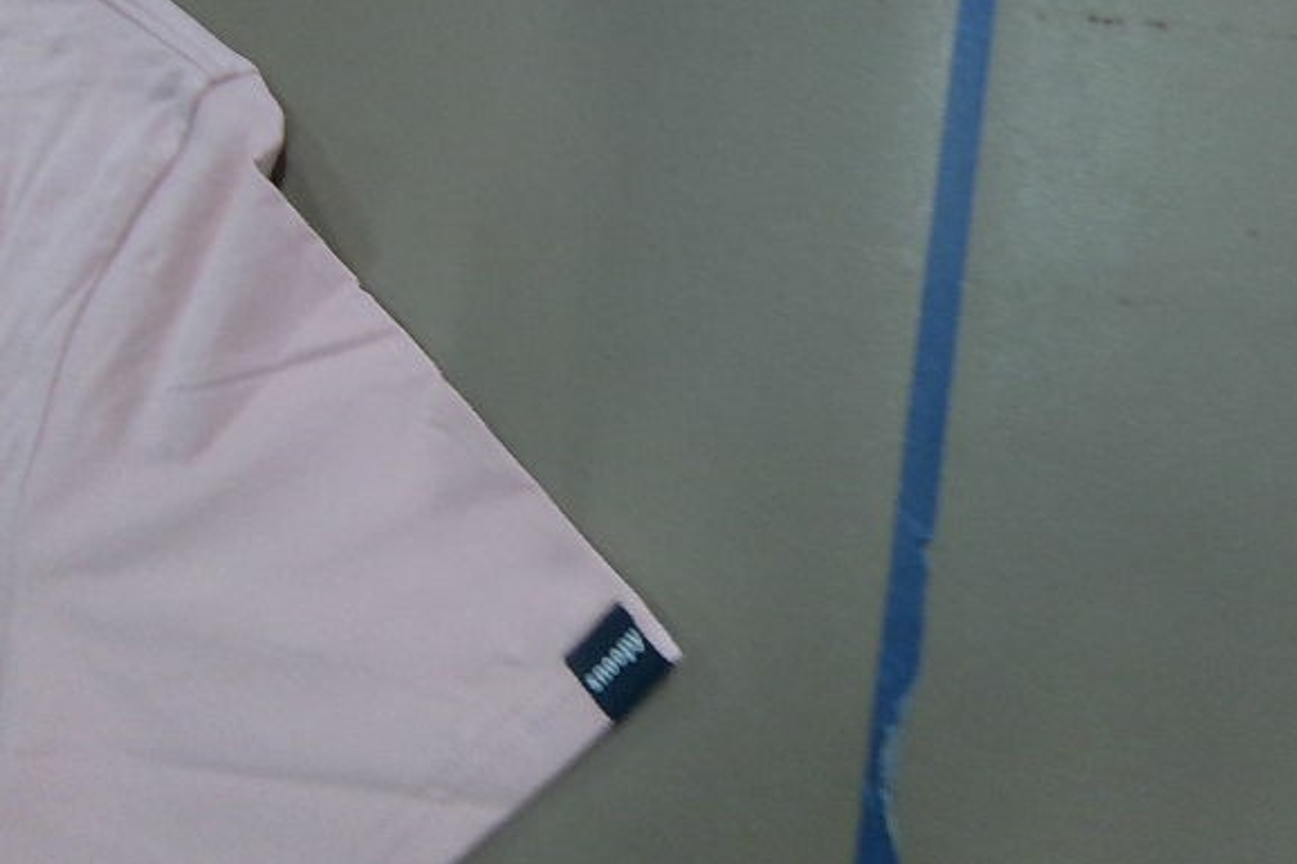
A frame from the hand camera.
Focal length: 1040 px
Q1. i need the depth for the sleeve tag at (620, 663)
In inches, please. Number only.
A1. 10.1

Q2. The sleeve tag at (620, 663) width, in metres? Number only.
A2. 0.020

